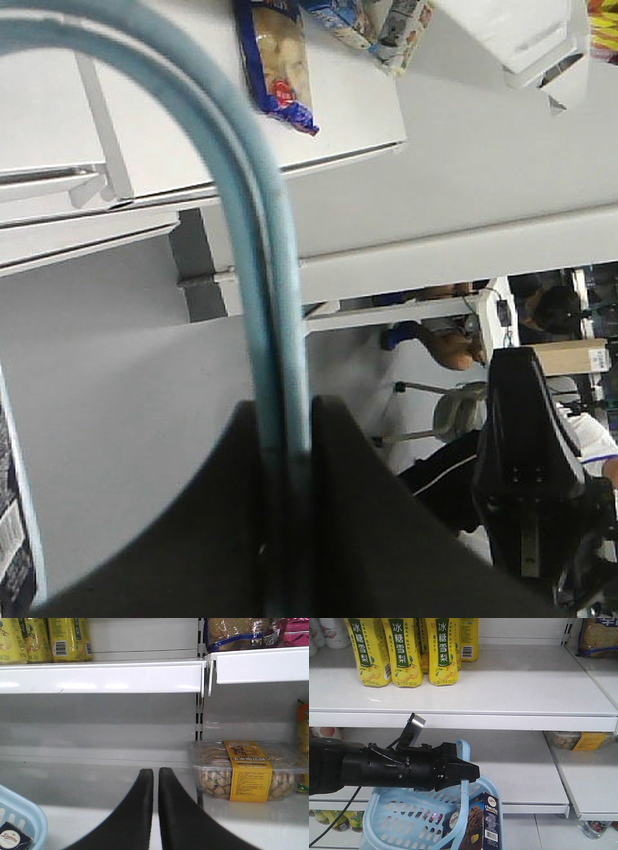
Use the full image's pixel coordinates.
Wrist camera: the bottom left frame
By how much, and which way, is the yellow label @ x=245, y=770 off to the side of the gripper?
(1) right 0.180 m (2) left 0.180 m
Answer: 1
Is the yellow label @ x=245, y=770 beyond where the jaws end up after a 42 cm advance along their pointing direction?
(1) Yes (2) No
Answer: 2
